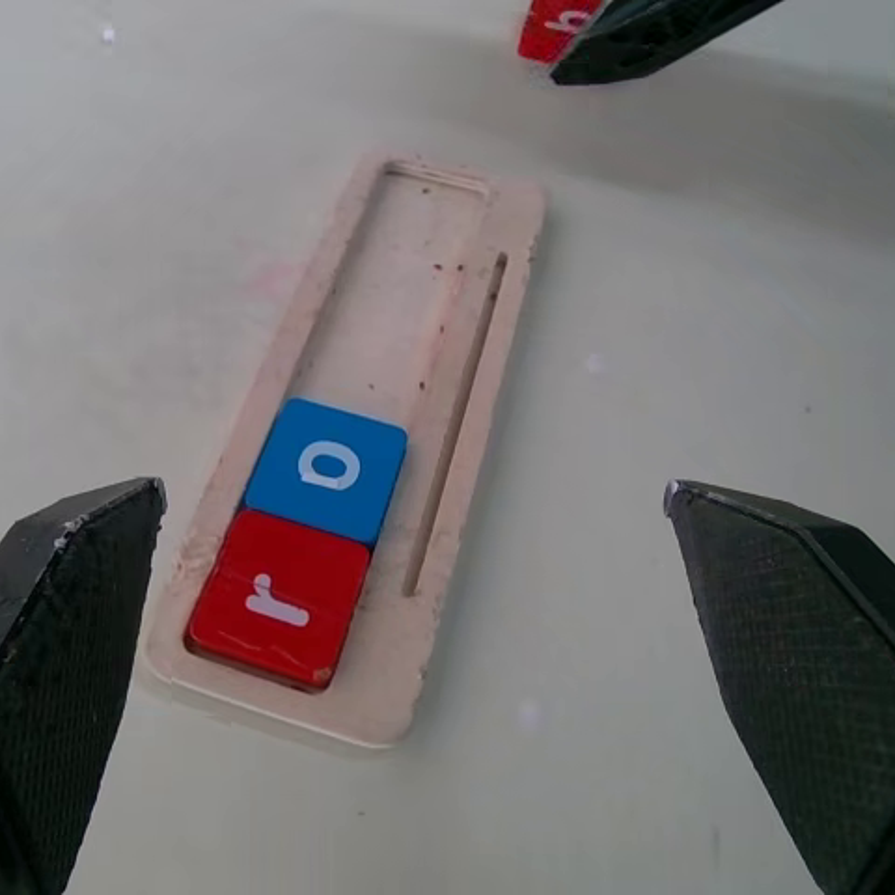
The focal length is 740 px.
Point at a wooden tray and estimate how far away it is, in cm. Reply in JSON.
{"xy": [398, 327], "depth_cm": 20.4}
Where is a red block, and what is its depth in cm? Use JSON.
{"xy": [273, 610], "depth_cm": 15.7}
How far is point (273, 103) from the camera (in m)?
0.248
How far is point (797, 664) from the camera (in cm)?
7.5
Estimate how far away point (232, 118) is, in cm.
24.4
